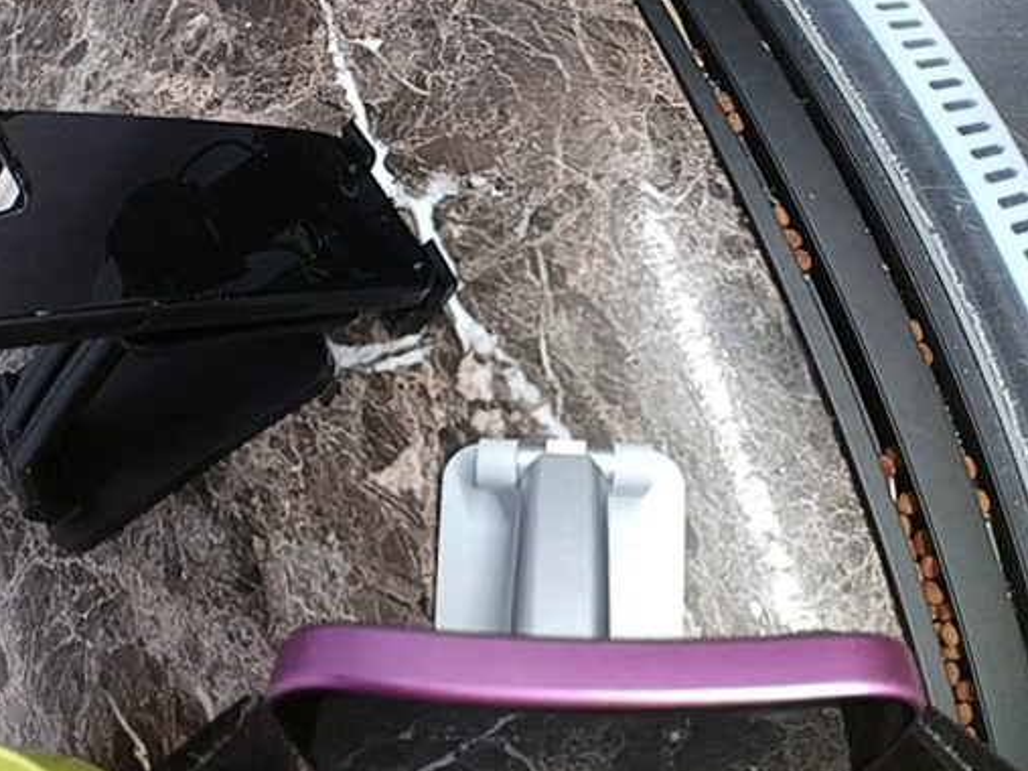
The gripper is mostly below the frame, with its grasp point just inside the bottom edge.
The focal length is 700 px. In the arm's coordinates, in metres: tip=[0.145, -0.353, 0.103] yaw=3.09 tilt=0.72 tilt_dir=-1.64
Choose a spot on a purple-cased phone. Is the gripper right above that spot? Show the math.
Purple-cased phone: at (451, 741)
Going straight down, the gripper lands at: (575, 737)
Error right in the image ~ -0.013 m
Error up in the image ~ 0.006 m
Image right, in the arm's axes = (cos(yaw), sin(yaw)) = (cos(3.09), sin(3.09)) = (-0.999, 0.052)
Image up, in the arm's axes = (-sin(yaw), cos(yaw)) = (-0.052, -0.999)
Move = error right * image right + error up * image up = -0.013 * (-0.999, 0.052) + 0.006 * (-0.052, -0.999) = (0.013, -0.007) m
Target = tip + move = (0.145, -0.353) + (0.013, -0.007) = (0.158, -0.360) m
Distance to move = sqrt(0.013**2 + (-0.007)**2) = 0.015 m
Lined up (within 0.02 m)? 0.015 < 0.02, so yes
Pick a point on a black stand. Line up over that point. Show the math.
Black stand: at (110, 425)
Going straight down, the gripper lands at: (575, 737)
Error right in the image ~ -0.144 m
Error up in the image ~ 0.066 m
Image right, in the arm's axes = (cos(yaw), sin(yaw)) = (cos(3.09), sin(3.09)) = (-0.999, 0.052)
Image up, in the arm's axes = (-sin(yaw), cos(yaw)) = (-0.052, -0.999)
Move = error right * image right + error up * image up = -0.144 * (-0.999, 0.052) + 0.066 * (-0.052, -0.999) = (0.140, -0.073) m
Target = tip + move = (0.145, -0.353) + (0.140, -0.073) = (0.285, -0.426) m
Distance to move = sqrt(0.140**2 + (-0.073)**2) = 0.158 m
Lined up already (within 0.02 m)? 0.158 >= 0.02, so no
